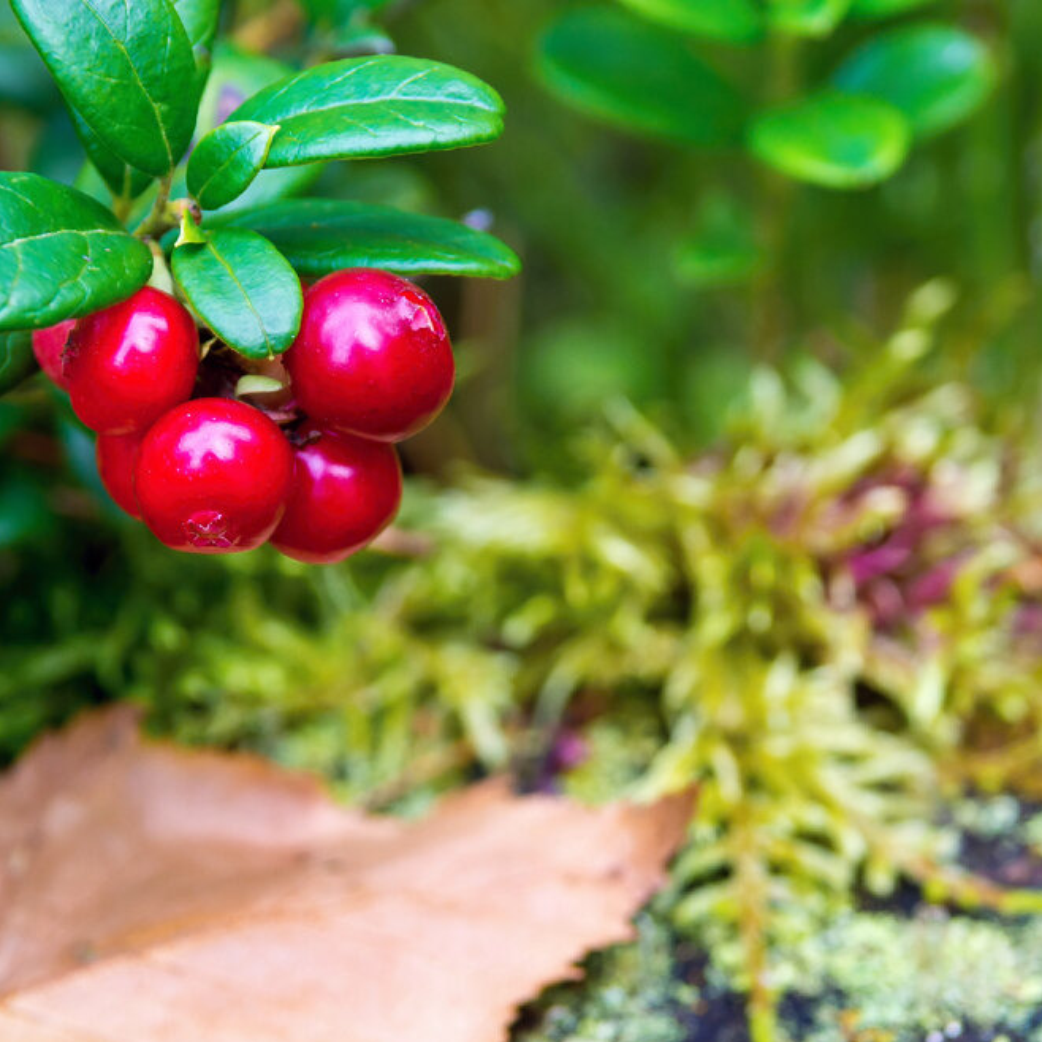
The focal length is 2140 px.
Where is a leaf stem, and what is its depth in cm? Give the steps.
Position in the image: (773, 216)
Edge pixels: (765, 360), (784, 32)
Span in pixels = √((784 - 765)² + (360 - 32)²) = 329 px
True span ≈ 2.3 cm
Distance from the camera = focal length · true span / span in pixels = 2140 · 2.3 / 329 = 15.0 cm
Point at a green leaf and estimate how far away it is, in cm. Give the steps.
Position in the image: (374, 239)
Edge pixels: (214, 220), (515, 258)
Span in pixels = √((515 - 214)² + (258 - 220)²) = 303 px
True span ≈ 1.4 cm
Distance from the camera = focal length · true span / span in pixels = 2140 · 1.4 / 303 = 9.9 cm
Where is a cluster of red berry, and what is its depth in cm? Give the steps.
Position in the image: (270, 444)
Edge pixels: (84, 425), (445, 401)
Span in pixels = √((445 - 84)² + (425 - 401)²) = 362 px
True span ≈ 1.6 cm
Distance from the camera = focal length · true span / span in pixels = 2140 · 1.6 / 362 = 9.5 cm
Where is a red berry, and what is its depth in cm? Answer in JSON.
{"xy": [371, 355], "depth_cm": 9.3}
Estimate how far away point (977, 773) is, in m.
0.13
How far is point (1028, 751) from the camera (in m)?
0.13
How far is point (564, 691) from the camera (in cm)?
13.9
